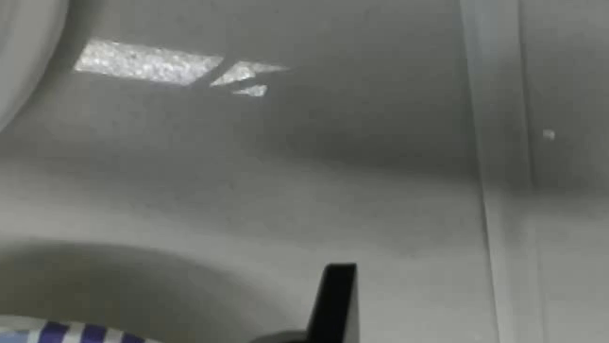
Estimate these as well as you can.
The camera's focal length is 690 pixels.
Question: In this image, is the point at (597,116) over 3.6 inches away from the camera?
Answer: Yep

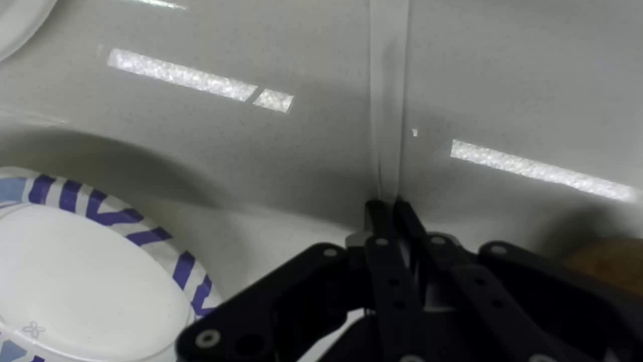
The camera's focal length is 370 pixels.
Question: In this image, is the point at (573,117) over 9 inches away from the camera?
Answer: Nope

